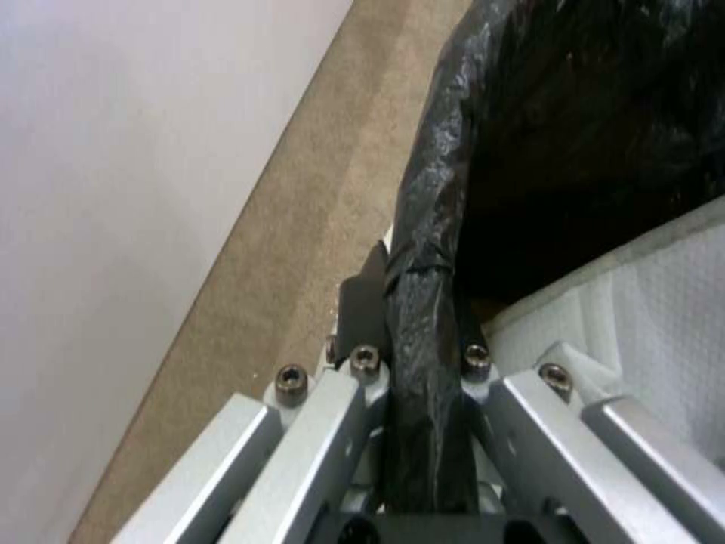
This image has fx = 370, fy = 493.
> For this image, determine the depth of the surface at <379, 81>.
Approximately 82 centimeters.
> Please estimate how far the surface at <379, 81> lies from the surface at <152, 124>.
That's roughly 54 centimeters.
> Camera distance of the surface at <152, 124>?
It's 39 centimeters away.
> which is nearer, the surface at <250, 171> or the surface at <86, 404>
Looks like the surface at <86, 404>.
